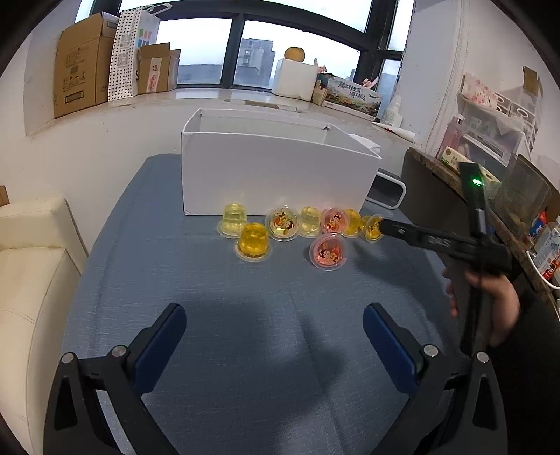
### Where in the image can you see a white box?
273,175

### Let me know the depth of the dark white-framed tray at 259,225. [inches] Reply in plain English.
I don't see any dark white-framed tray in this image.

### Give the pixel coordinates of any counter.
217,301

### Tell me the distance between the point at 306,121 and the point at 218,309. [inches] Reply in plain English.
~16.1 in

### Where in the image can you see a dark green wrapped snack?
I can't answer that: there isn't a dark green wrapped snack in the photo.

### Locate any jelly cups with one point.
327,252

